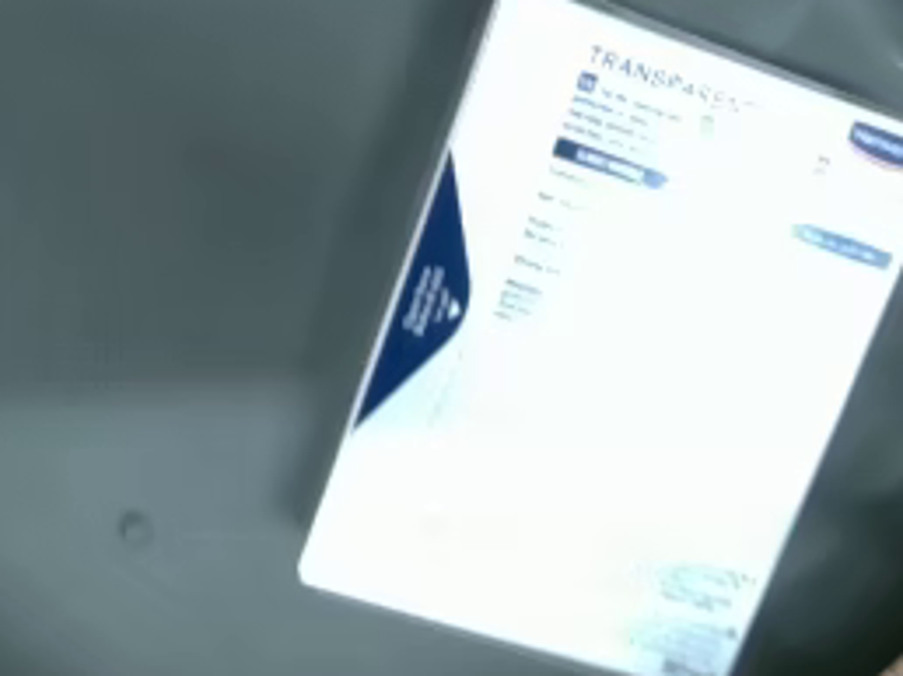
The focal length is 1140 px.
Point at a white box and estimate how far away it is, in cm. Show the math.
Pixel: (635, 330)
Opposite edges: (522, 643), (729, 55)
Apparent span = sqrt((729 - 522)**2 + (643 - 55)**2) = 623 px
Physical span ~ 11.1 cm
Distance from the camera = focal length * physical span / apparent span = 1140 * 11.1 / 623 = 20.3 cm
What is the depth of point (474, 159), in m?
0.19
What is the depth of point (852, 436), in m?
0.22
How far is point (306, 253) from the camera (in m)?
0.21
